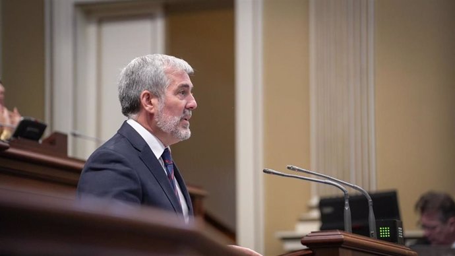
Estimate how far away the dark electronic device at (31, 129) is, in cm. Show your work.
Edge pixels: (16, 126), (44, 131)
Real size across the line of sight ≈ 16.2 cm
Size in the image = sqrt((44 - 16)^2 + (131 - 126)^2) = 28 px
Focal length ≈ 1700 px
Distance from the camera = focal length * real size / size in the image = 1700 * 16.2 / 28 = 983.6 cm
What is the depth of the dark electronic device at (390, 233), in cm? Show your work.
Edge pixels: (376, 231), (403, 231)
Real size across the line of sight ≈ 11.4 cm
Size in the image = 403 - 376 = 27 px
Distance from the camera = focal length * real size / size in the image = 1700 * 11.4 / 27 = 717.8 cm
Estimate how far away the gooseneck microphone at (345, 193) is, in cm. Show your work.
Edge pixels: (264, 168), (351, 231)
Real size across the line of sight ≈ 45.0 cm
Size in the image = sqrt((351 - 264)^2 + (231 - 168)^2) = 107 px
Distance from the camera = focal length * real size / size in the image = 1700 * 45.0 / 107 = 715.0 cm
